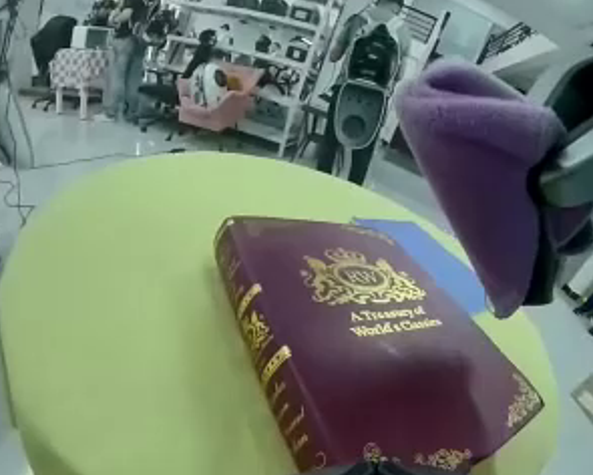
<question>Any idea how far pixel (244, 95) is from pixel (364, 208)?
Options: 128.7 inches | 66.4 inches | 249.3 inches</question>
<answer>128.7 inches</answer>
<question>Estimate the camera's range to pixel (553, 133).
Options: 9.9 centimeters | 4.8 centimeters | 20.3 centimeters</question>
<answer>9.9 centimeters</answer>
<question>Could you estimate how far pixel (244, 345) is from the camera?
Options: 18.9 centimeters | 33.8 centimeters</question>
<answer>18.9 centimeters</answer>
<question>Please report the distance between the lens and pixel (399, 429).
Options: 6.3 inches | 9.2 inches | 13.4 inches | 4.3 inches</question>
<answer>4.3 inches</answer>
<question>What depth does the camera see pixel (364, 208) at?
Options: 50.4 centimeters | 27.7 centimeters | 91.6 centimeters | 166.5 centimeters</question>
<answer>50.4 centimeters</answer>
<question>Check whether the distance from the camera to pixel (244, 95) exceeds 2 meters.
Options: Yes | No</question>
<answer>Yes</answer>
